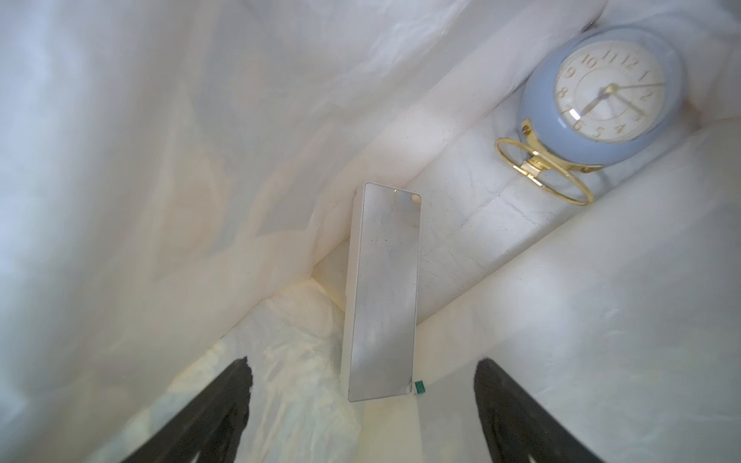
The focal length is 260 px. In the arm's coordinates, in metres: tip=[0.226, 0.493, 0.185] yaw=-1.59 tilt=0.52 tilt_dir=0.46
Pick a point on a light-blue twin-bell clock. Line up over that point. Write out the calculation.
Light-blue twin-bell clock: at (603, 95)
Where the gripper would land: (403, 289)
Error right in the image ≈ 0.132 m
Error up in the image ≈ 0.133 m
Image right, in the arm's axes = (cos(yaw), sin(yaw)) = (cos(-1.59), sin(-1.59)) = (-0.019, -1.000)
Image up, in the arm's axes = (-sin(yaw), cos(yaw)) = (1.000, -0.019)
Move = error right * image right + error up * image up = 0.132 * (-0.019, -1.000) + 0.133 * (1.000, -0.019) = (0.130, -0.135) m
New position = tip + move = (0.226, 0.493) + (0.130, -0.135) = (0.356, 0.358) m
Length of the move = sqrt(0.130^2 + (-0.135)^2) = 0.187 m
Already lined up (within 0.02 m)? 0.187 >= 0.02, so no
